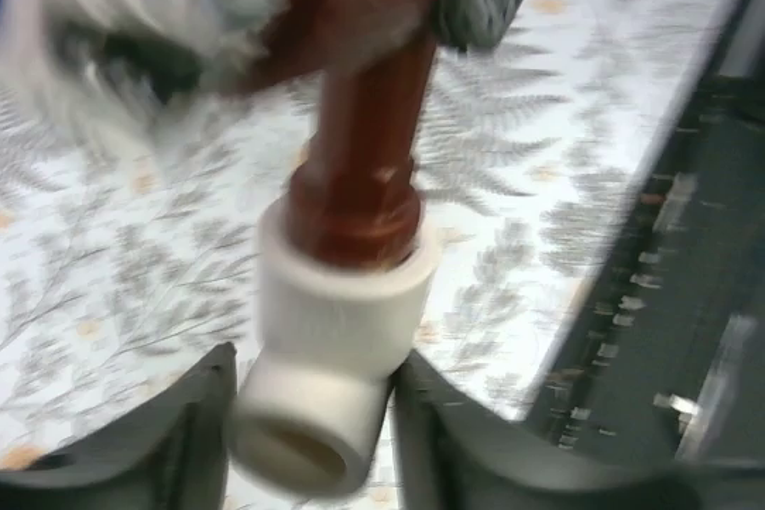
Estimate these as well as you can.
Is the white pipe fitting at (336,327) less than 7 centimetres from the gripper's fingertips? yep
